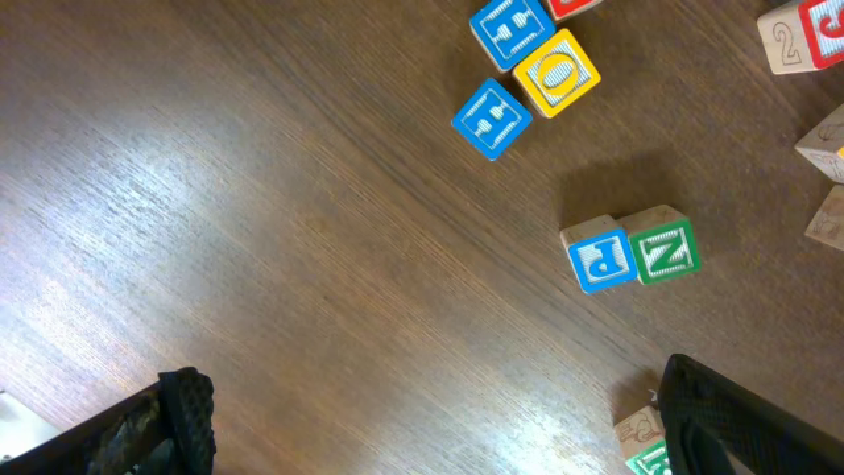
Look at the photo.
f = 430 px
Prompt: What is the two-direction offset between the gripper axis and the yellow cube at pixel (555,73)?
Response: right by 64 millimetres, up by 53 millimetres

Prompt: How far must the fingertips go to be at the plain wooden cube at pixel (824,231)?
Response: ~254 millimetres

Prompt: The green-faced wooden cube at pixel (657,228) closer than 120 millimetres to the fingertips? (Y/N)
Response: N

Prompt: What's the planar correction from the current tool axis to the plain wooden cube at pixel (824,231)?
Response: right by 214 millimetres, down by 24 millimetres

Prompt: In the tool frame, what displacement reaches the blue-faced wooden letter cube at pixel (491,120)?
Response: right by 35 millimetres, up by 30 millimetres, forward by 149 millimetres

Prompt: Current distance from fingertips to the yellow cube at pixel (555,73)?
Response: ~170 millimetres

